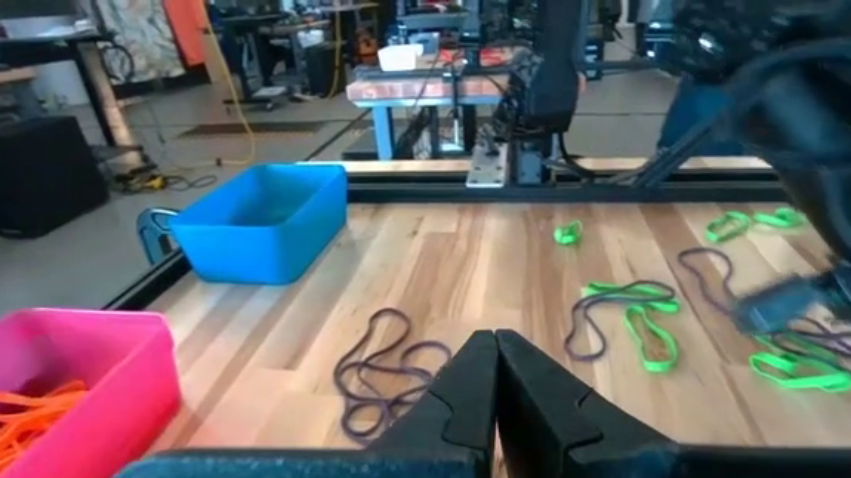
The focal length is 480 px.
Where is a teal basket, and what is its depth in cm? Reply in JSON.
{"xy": [255, 231], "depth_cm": 43.8}
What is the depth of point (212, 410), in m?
0.33
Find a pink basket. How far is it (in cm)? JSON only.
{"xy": [45, 347], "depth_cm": 34.3}
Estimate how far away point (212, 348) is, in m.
0.39
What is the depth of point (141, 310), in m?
0.45
